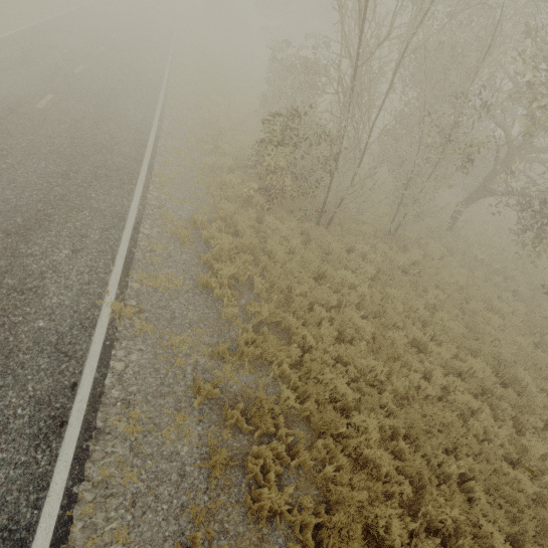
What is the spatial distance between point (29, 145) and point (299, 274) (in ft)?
28.0

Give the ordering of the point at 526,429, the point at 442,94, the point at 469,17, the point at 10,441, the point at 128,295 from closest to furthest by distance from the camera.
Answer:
the point at 10,441, the point at 128,295, the point at 526,429, the point at 469,17, the point at 442,94

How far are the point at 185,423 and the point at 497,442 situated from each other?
21.1 ft

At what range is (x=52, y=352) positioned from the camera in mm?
5385

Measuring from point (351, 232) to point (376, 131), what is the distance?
2035 cm

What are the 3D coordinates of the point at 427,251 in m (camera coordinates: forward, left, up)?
(12.56, -6.13, 0.88)

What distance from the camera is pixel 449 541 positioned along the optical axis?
525 centimetres

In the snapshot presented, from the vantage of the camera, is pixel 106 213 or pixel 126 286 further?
pixel 106 213

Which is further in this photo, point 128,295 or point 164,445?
point 128,295

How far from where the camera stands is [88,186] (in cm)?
895

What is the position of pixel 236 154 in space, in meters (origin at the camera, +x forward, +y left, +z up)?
(13.83, 1.56, 5.13)

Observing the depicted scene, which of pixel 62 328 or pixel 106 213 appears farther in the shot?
pixel 106 213

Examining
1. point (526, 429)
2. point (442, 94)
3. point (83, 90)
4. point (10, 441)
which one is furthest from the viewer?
point (83, 90)

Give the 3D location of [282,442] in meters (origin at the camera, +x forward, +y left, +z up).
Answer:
(5.57, -0.15, -2.92)

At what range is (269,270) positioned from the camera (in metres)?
8.77

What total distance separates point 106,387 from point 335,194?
973cm

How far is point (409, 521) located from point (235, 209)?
863 cm

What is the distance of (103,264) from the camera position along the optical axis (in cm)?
711

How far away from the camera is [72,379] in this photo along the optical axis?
519 cm

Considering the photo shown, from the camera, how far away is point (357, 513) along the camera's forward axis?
15.7 feet

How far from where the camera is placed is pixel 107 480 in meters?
4.50

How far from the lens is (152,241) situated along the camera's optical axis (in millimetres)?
8393
